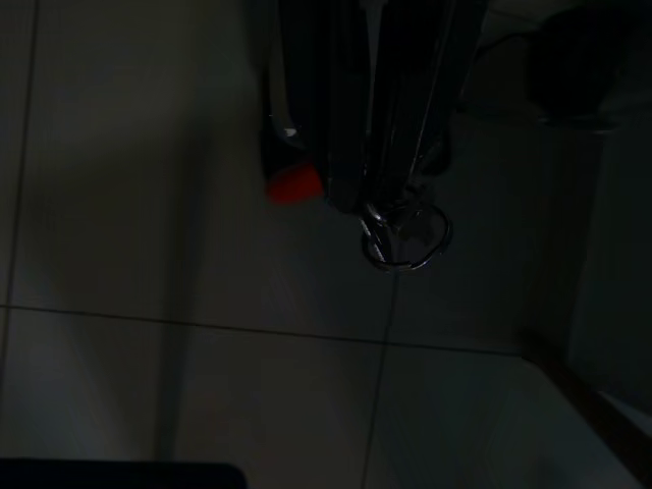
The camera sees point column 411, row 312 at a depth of 71.2 centimetres.
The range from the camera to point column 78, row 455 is 64.9 centimetres.
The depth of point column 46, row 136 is 60.4 centimetres.
